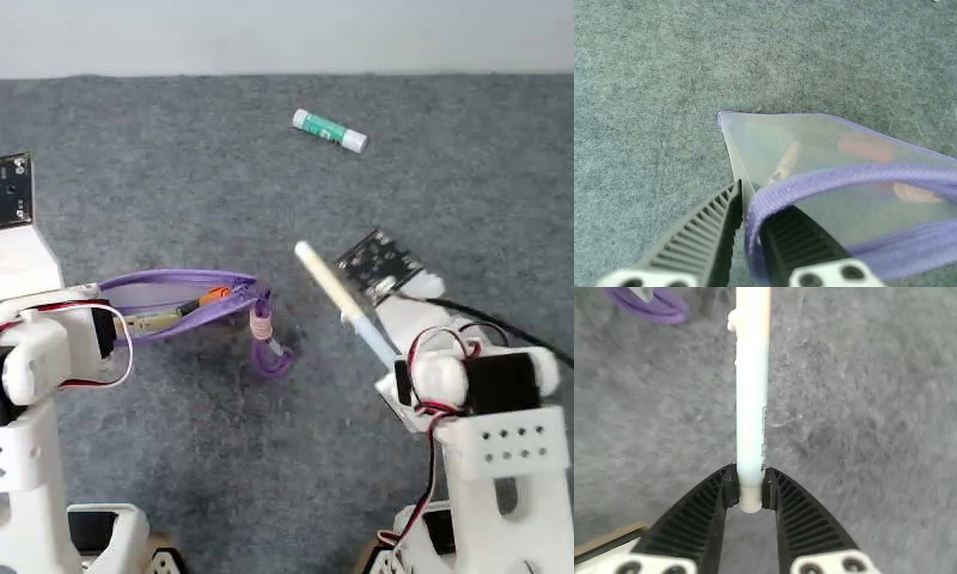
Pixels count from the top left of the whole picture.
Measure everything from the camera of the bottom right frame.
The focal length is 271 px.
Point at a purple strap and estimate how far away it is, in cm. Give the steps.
Location: (652, 304)
Edges: (617, 305), (686, 305)
Size in the image = 686 - 617 = 69 px
Real size ~ 4.9 cm
Depth = focal length * real size / size in the image = 271 * 4.9 / 69 = 19.2 cm
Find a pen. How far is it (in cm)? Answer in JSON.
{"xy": [752, 383], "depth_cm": 10.6}
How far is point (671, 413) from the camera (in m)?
0.214
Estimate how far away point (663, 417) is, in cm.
21.4
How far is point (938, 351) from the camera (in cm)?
24.4
